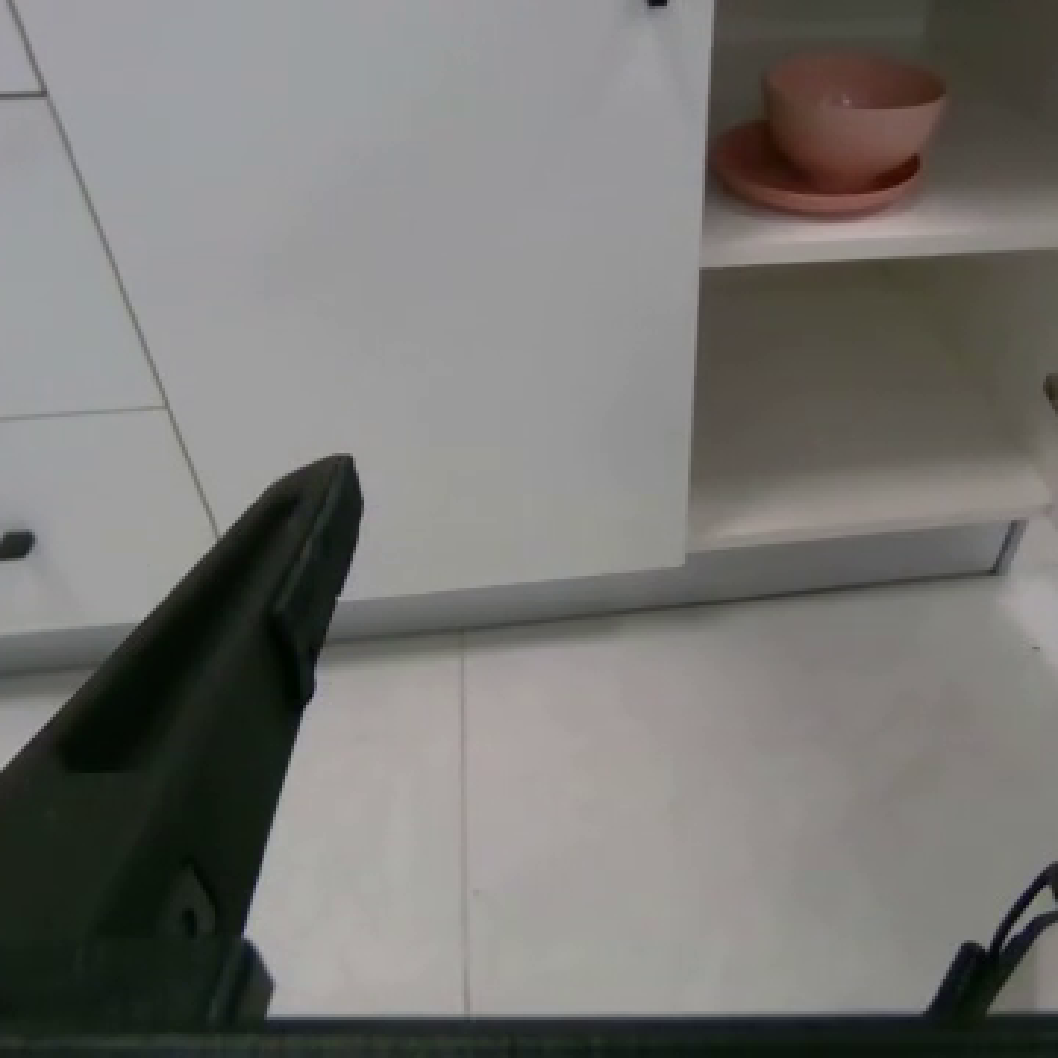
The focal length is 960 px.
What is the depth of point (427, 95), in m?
0.580
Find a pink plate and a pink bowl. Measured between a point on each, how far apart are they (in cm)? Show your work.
Pink plate: at (759, 174), depth ~ 74.9 cm
Pink bowl: at (836, 145), depth ~ 71.7 cm
Difference in the image plane ~ 5.5 cm
Depth difference = 74.9 - 71.7 = 3.2 cm
Total distance = sqrt(difference in the image plane**2 + depth difference**2) = sqrt(5.5**2 + 3.2**2) = 6.4 cm
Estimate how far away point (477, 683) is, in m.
0.885
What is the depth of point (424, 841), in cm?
77.1
